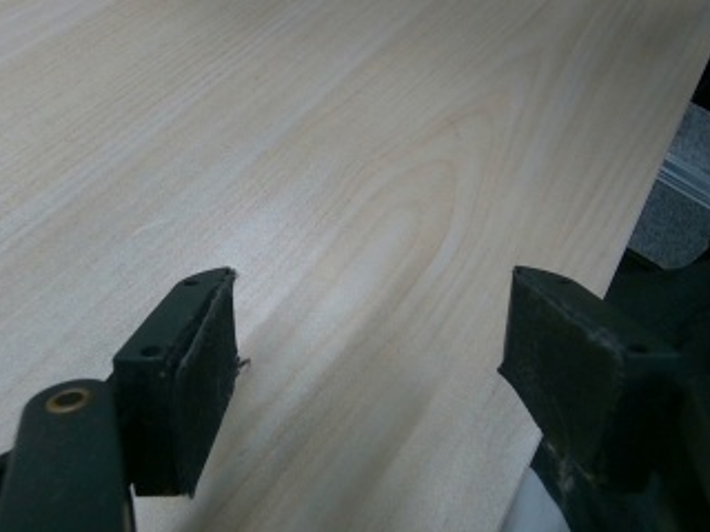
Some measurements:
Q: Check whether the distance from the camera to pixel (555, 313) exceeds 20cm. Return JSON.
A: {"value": false}
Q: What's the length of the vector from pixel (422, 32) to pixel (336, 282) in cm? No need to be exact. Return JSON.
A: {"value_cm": 12}
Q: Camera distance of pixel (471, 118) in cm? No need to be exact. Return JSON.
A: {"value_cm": 17}
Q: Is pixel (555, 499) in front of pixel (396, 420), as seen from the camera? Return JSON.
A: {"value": false}
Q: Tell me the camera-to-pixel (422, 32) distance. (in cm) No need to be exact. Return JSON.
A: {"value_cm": 19}
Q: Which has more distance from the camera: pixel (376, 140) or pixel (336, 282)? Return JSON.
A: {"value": "pixel (376, 140)"}
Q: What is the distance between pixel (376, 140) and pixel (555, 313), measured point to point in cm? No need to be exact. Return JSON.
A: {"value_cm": 10}
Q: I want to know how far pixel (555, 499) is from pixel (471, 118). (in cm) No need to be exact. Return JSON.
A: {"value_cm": 16}
